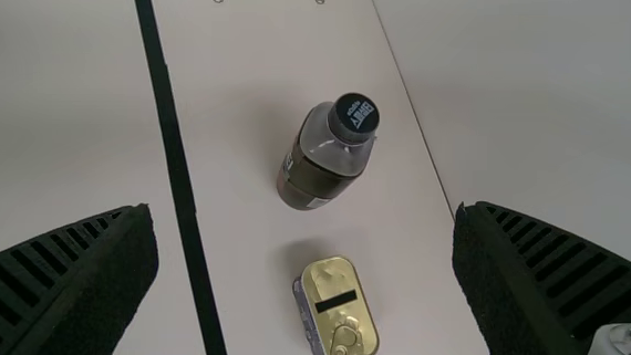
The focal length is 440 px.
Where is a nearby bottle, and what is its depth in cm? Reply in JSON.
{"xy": [313, 174], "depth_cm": 39.1}
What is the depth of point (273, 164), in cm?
49.3
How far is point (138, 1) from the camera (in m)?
0.51
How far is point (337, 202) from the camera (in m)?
0.50
